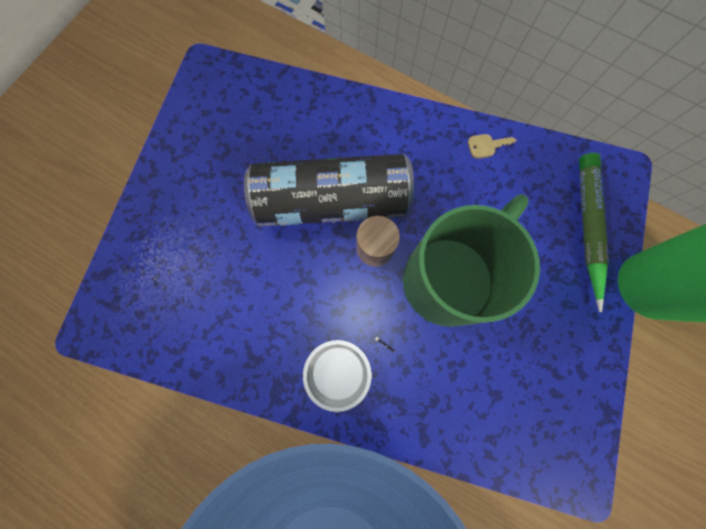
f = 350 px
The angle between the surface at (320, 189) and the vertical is 70°.
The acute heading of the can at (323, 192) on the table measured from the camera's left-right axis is 4°.
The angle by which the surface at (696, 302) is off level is 86°.
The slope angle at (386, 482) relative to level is 46°.
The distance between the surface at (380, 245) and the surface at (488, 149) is 15.3 centimetres.
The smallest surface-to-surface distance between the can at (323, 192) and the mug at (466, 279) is 2.5 centimetres.
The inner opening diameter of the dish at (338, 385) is 4.8 centimetres.
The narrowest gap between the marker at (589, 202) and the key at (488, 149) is 5.9 centimetres.
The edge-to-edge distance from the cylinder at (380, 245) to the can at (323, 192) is 0.3 centimetres.
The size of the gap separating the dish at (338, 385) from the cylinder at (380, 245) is 6.9 centimetres.
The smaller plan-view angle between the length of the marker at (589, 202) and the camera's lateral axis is 86°.
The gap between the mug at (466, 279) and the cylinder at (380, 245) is 1.4 centimetres.
